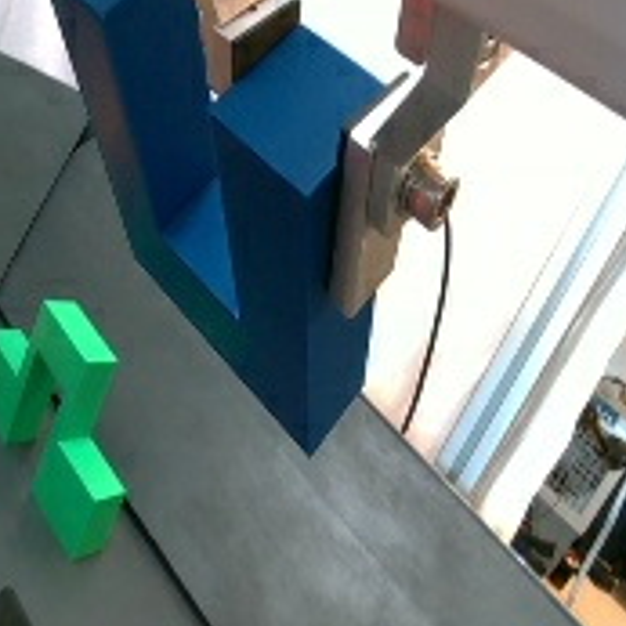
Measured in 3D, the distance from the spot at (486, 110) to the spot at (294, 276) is 0.48 meters.
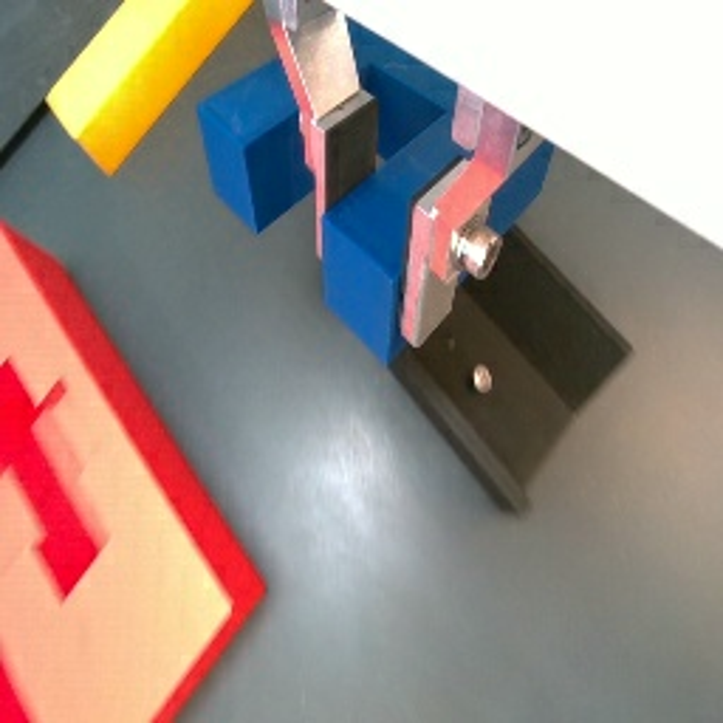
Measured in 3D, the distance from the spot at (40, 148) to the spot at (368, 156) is 0.32 meters.
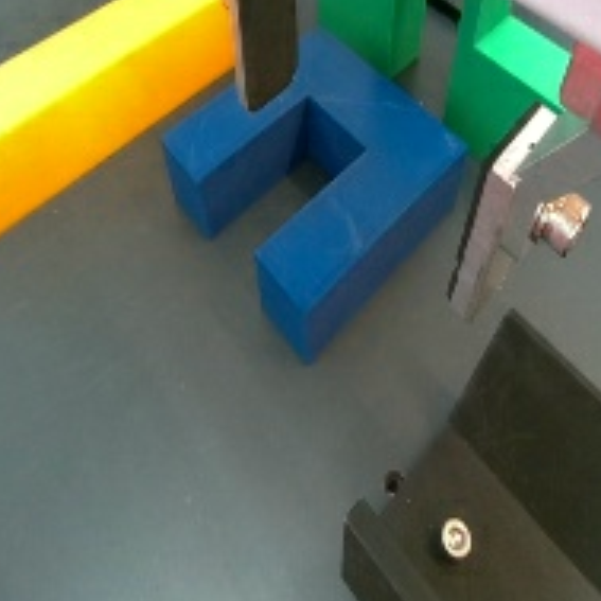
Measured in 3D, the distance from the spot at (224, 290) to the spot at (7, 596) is 0.11 meters.
